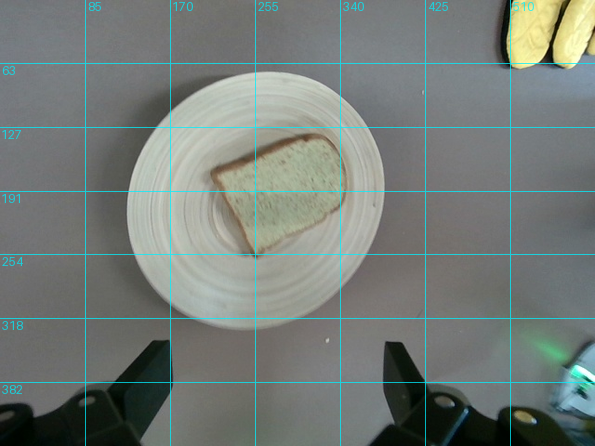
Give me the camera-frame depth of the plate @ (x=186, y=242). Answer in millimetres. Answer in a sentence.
The distance between the camera and the plate @ (x=186, y=242) comes out to 411mm.

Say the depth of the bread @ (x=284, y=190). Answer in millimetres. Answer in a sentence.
From the viewpoint of this photo, the bread @ (x=284, y=190) is 420mm away.

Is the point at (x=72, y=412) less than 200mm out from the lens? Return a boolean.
true

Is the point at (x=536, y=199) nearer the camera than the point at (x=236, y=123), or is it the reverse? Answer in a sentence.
Looking at the point at (x=536, y=199) and the point at (x=236, y=123), the camera sits closer to the point at (x=236, y=123).

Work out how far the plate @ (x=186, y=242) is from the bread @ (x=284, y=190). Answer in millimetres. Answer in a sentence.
From the plate @ (x=186, y=242) to the bread @ (x=284, y=190) it is 127mm.

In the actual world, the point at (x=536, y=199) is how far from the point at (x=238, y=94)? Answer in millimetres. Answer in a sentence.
The real-world distance between the point at (x=536, y=199) and the point at (x=238, y=94) is approximately 592mm.

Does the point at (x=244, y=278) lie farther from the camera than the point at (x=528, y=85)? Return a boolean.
false

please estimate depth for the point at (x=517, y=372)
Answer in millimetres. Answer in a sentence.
The z-distance from the camera to the point at (x=517, y=372) is 848mm.

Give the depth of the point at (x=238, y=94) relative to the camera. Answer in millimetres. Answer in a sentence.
The range from the camera to the point at (x=238, y=94) is 364mm.

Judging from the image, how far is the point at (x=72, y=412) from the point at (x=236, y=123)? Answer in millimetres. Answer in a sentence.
The point at (x=236, y=123) lies at a distance from the point at (x=72, y=412) of about 326mm.

